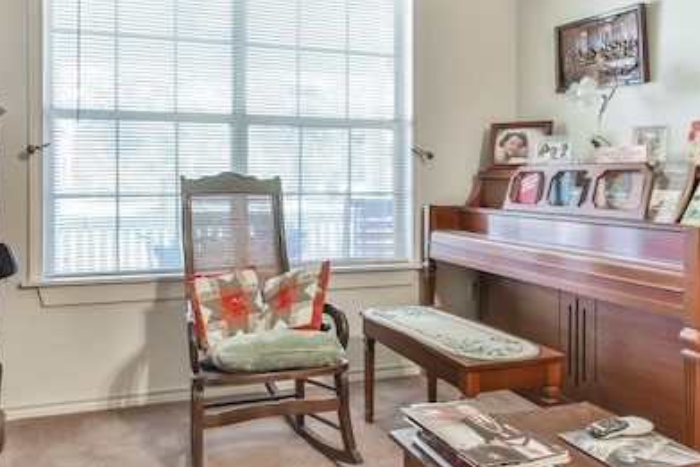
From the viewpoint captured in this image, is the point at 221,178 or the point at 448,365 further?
the point at 221,178

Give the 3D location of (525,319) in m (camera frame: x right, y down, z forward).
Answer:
(0.92, 0.45, 3.32)

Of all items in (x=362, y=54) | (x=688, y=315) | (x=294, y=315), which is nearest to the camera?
(x=688, y=315)

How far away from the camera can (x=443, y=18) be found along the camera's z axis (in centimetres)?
354

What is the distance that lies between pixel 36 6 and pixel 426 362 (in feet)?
7.82

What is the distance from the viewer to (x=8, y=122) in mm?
2693

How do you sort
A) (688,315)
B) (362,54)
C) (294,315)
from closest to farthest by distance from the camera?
(688,315)
(294,315)
(362,54)

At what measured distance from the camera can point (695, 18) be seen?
8.68 feet

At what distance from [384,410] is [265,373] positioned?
928 mm

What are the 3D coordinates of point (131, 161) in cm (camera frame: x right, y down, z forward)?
(-110, -36, 293)

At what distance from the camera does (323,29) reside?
3247 millimetres

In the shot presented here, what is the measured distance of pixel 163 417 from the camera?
2.89 metres

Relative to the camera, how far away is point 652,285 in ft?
7.17

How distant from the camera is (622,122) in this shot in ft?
10.1

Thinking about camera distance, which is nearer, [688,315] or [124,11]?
[688,315]

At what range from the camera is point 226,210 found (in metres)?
2.85

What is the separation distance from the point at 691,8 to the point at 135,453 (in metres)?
3.03

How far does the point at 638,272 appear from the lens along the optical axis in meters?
2.23

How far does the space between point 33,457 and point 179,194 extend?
1.30 m

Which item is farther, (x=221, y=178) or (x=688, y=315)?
(x=221, y=178)

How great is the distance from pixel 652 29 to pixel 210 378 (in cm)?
251

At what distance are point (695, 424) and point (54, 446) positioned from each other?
96.1 inches

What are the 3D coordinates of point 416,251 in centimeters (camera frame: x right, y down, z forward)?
(38, 10, 359)
